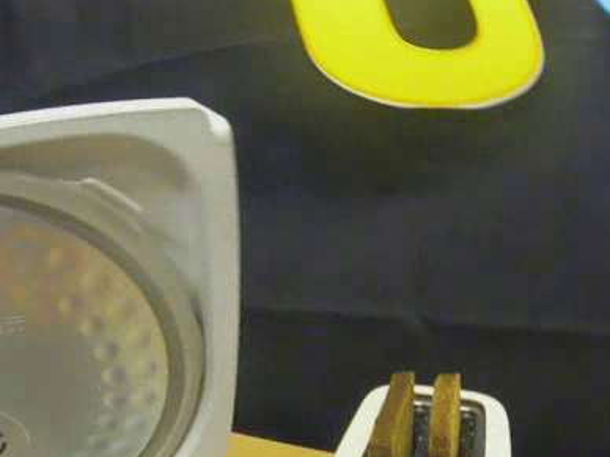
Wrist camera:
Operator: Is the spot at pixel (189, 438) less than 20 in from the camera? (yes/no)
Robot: Yes
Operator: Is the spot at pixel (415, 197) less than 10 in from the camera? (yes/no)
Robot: No
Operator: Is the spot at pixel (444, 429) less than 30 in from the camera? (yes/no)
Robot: Yes
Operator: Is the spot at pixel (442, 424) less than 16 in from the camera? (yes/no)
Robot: Yes
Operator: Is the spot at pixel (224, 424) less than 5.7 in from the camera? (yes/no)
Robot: No
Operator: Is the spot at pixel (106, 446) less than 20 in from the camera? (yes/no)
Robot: Yes
